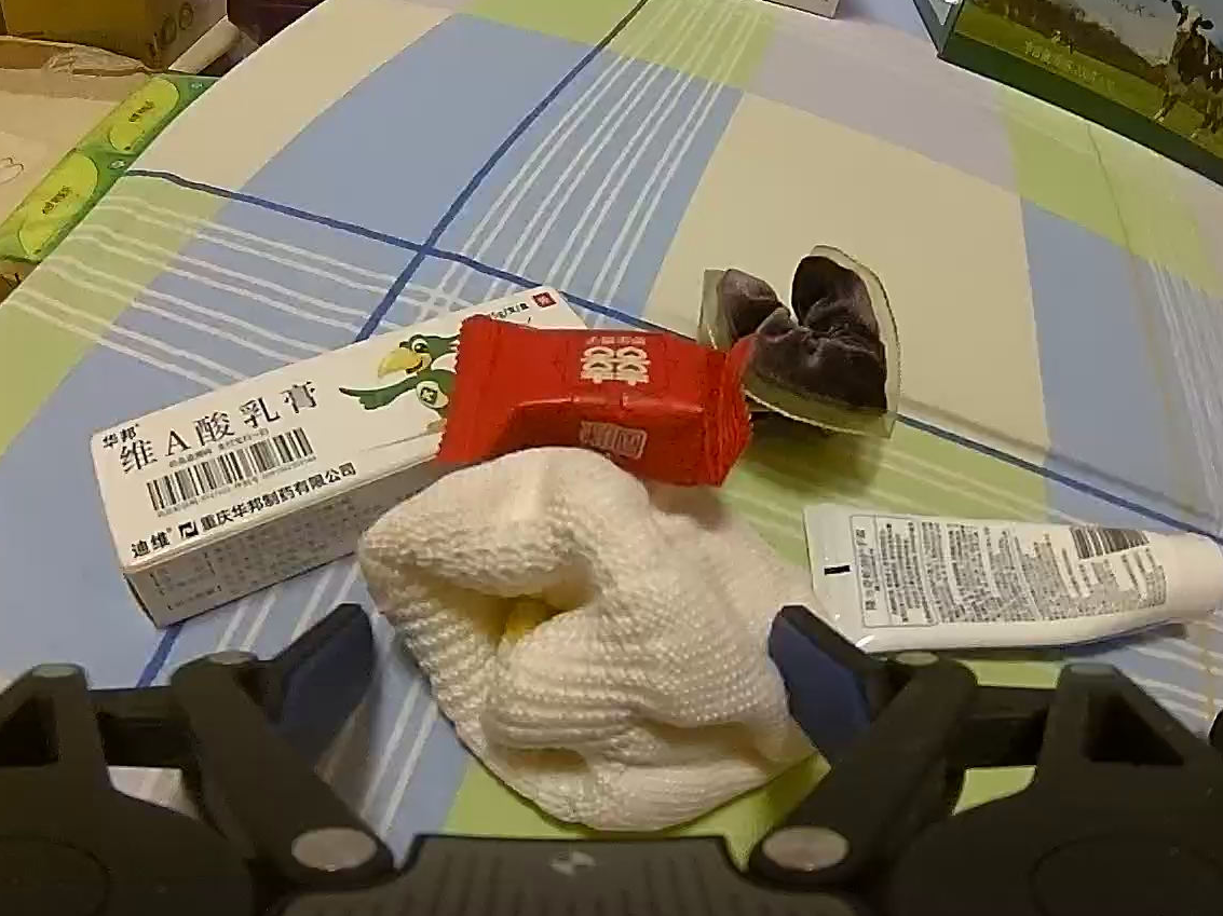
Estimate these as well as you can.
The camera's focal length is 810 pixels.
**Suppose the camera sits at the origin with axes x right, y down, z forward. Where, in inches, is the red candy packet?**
(0.2, -0.1, 6.0)

